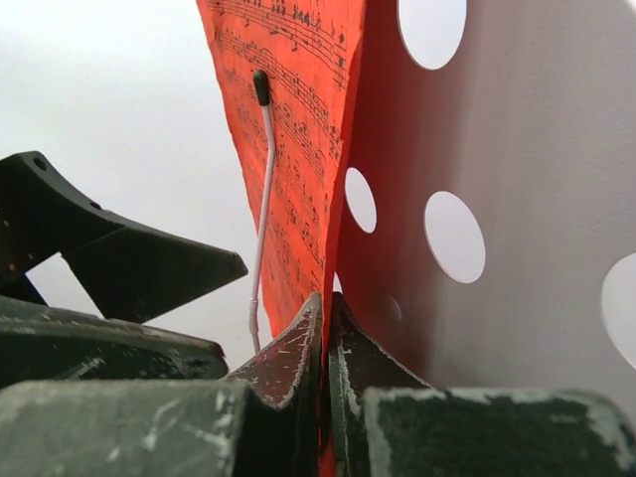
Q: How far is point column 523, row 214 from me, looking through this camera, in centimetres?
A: Around 6.5 cm.
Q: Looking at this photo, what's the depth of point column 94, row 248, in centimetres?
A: Around 21.7 cm.
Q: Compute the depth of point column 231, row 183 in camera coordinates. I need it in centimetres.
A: Around 62.0 cm.
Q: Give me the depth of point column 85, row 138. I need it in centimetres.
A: Around 59.0 cm.
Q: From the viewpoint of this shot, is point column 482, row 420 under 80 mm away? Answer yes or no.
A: Yes.
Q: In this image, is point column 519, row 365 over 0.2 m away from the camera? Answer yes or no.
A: No.
